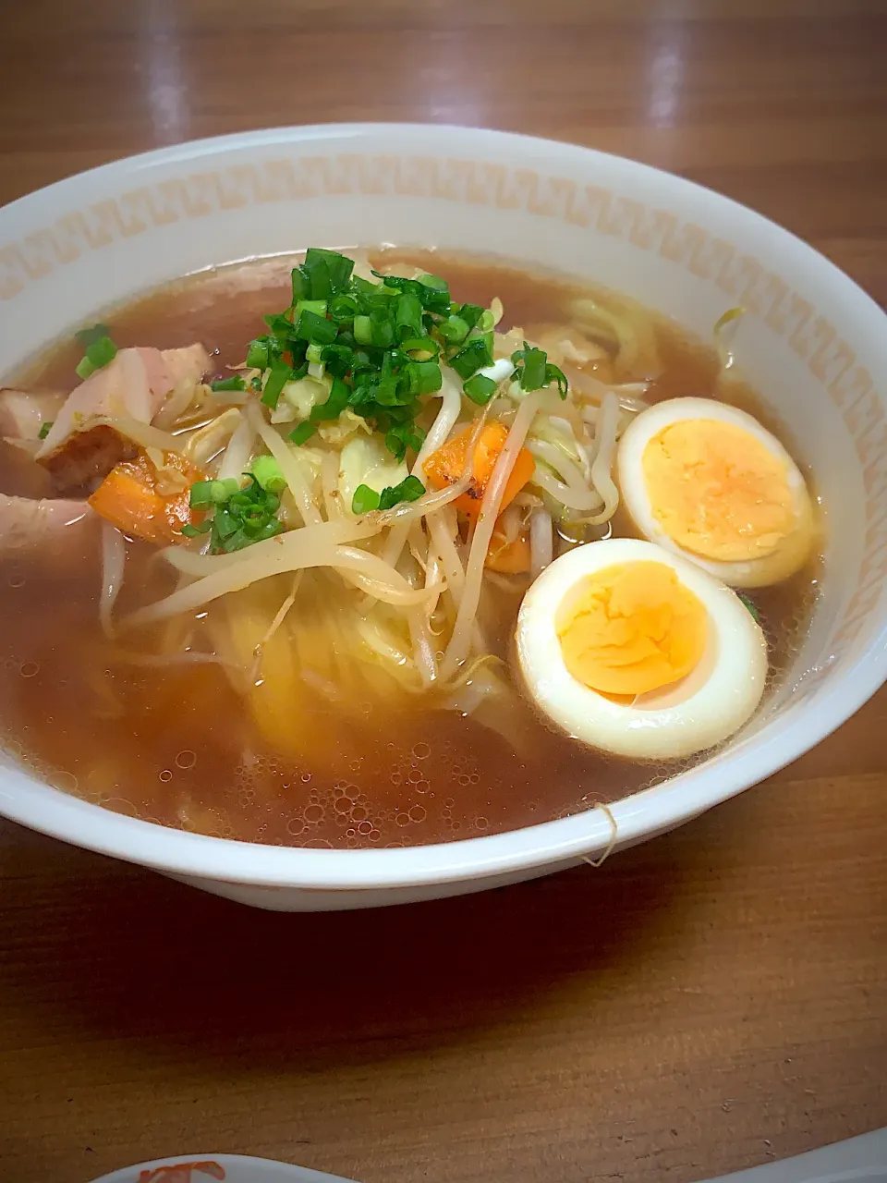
Q: Compute the depth of the carrot slice at <146, 502> in camera coordinates. Measure in mm. Format: JSON
A: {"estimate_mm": 253}
Q: How far is the scallion garnish at <376, 347> from me, looking through this camera? Measure in mm. Format: JSON
A: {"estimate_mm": 235}
Q: Nearer to camera: the boiled egg half at <638, 650>, or the surface at <693, 485>? Format: JSON
A: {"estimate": "boiled egg half at <638, 650>"}
Q: Along the viewing direction, how far away is the sliced pork at <119, 402>? Measure in mm. Format: JSON
A: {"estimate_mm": 261}
